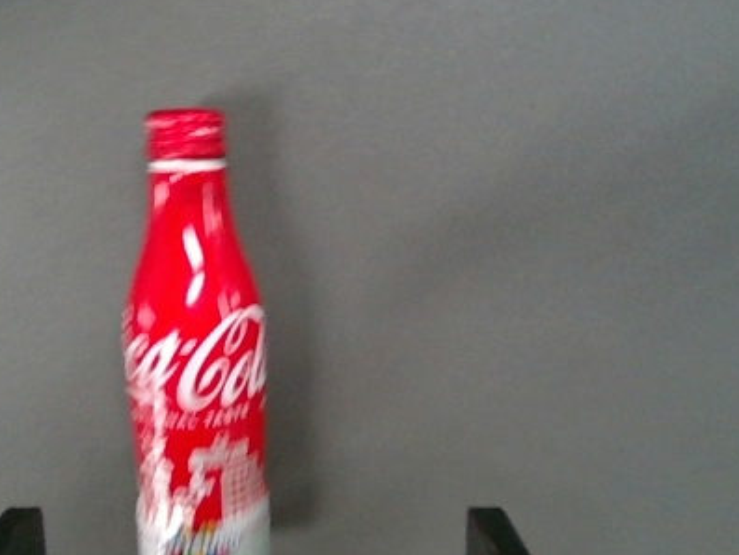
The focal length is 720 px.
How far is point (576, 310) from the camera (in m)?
0.298
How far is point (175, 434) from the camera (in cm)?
23.4
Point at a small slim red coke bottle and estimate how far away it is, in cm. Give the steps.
Pixel: (196, 367)
Endpoints: (125, 365), (267, 362)
Span in pixels = √((267 - 125)² + (365 - 362)²) = 142 px
Physical span ≈ 4.7 cm
Depth = focal length × physical span / span in pixels = 720 × 4.7 / 142 = 23.8 cm
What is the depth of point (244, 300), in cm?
23.8
